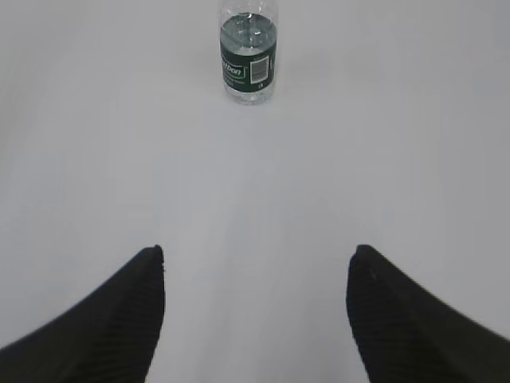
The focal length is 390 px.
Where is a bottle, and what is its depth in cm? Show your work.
Position in the image: (249, 57)
Opposite edges: (220, 52), (276, 52)
Size in pixels = 276 - 220 = 56 px
Physical size ≈ 5.6 cm
Distance = focal length · physical size / size in pixels = 390 · 5.6 / 56 = 39.0 cm
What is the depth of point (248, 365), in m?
0.309
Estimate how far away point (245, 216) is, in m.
0.375
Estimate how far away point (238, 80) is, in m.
0.413
